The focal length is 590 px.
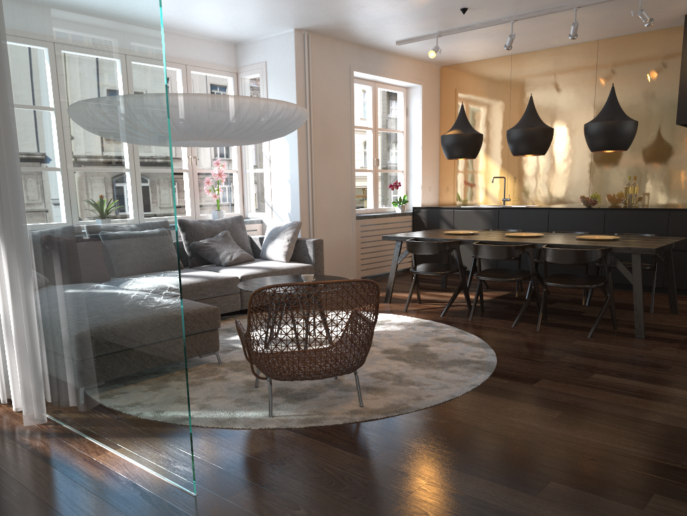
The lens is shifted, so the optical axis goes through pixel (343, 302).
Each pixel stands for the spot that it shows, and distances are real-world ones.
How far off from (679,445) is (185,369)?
2160mm

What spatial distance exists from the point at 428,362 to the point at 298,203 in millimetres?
3160

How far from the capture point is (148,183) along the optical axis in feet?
7.07

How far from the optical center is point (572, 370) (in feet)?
12.2

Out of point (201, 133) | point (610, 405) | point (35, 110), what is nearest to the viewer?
point (35, 110)

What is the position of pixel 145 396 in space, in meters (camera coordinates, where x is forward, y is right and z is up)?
(2.41, -0.80, -0.38)

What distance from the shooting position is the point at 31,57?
261cm

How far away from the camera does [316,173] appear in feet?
21.8

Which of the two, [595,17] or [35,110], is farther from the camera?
[595,17]

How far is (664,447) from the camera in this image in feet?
8.58

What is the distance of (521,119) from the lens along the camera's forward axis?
5328 mm

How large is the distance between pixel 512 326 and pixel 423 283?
7.88 ft

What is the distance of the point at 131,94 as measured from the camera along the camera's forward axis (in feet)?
7.02

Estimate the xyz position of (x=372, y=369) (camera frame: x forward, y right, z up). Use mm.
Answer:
(3804, 187, -426)

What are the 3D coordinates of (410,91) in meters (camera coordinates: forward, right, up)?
(8.11, 0.91, 2.89)

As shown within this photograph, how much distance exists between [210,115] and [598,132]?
3236mm

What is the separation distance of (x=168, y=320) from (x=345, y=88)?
17.5 ft

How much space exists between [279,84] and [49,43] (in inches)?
165

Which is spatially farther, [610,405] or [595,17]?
[595,17]

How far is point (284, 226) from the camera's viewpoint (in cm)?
607

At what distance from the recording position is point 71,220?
2596 mm

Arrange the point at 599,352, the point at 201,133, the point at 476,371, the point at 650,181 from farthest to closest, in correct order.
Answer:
the point at 650,181 > the point at 599,352 > the point at 476,371 > the point at 201,133

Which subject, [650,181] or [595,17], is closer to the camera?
[595,17]
